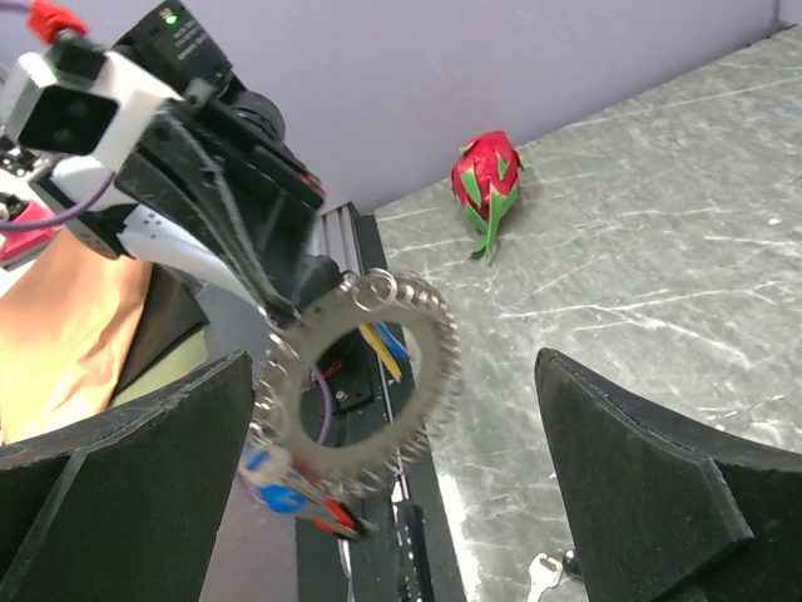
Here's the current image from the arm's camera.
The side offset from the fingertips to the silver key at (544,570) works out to 4.6 in right.
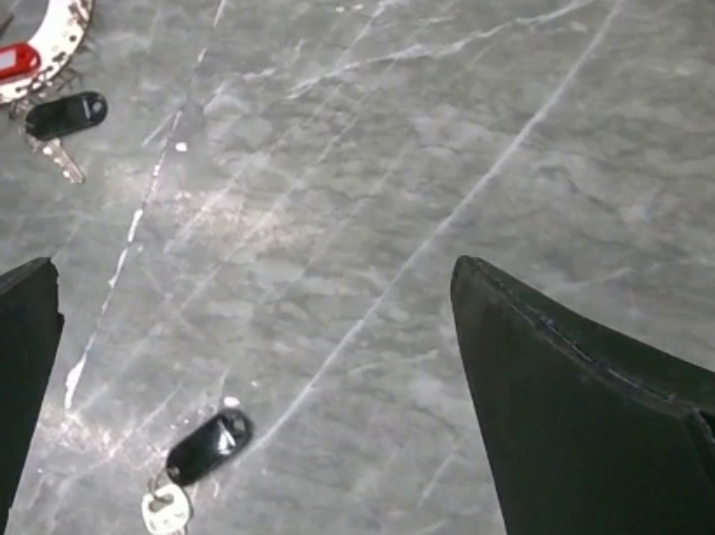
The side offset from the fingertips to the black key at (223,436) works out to 0.9 in left.
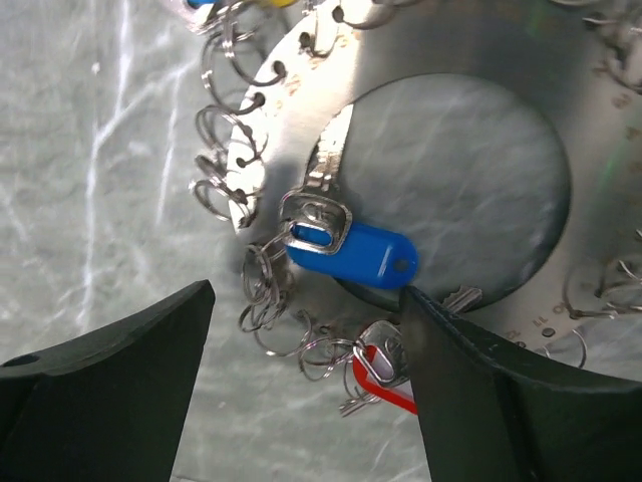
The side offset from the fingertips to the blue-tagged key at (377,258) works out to 1.0 in right.
